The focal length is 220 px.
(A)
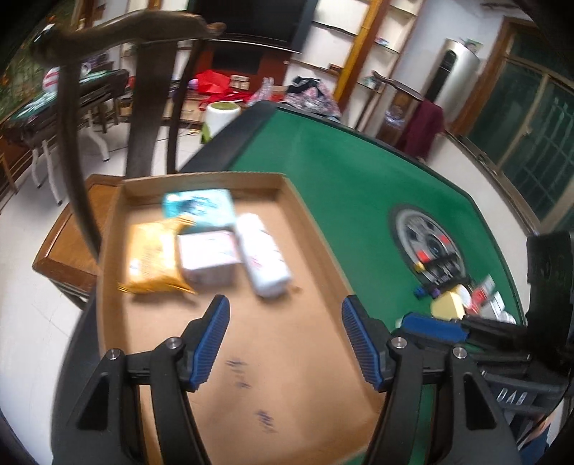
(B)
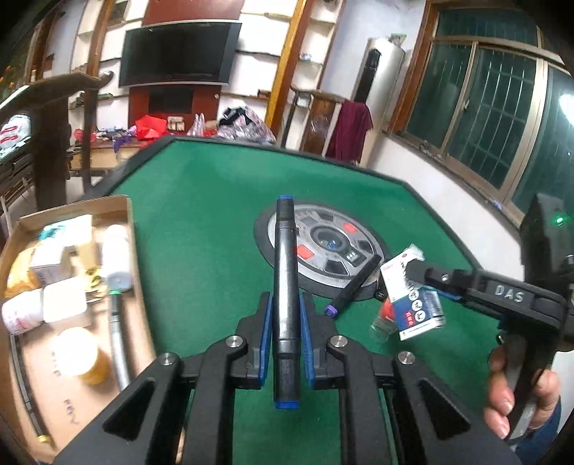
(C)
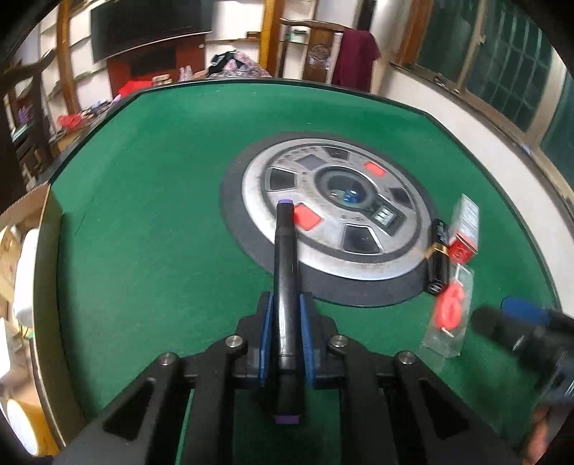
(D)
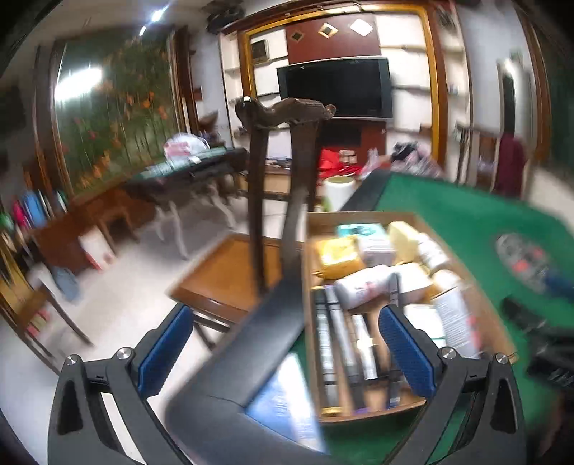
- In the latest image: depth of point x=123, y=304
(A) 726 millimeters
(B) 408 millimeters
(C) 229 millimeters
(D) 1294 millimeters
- D
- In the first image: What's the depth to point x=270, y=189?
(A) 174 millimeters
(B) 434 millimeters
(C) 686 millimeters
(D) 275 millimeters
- D
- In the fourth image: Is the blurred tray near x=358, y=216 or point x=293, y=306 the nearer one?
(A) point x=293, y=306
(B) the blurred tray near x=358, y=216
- A
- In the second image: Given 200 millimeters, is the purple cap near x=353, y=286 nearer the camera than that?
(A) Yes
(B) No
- B
